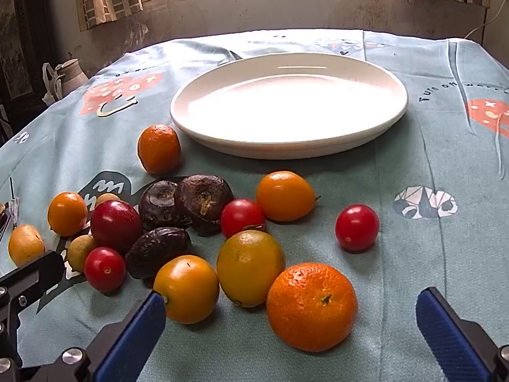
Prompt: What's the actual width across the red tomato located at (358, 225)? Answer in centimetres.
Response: around 2.7 cm

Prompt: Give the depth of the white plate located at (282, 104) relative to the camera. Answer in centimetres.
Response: around 33.4 cm

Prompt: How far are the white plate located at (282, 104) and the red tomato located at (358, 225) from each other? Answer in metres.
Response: around 0.210 m

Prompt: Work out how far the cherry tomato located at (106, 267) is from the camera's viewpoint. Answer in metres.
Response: around 0.162 m

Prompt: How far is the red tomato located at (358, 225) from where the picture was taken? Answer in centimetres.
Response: around 17.7 cm

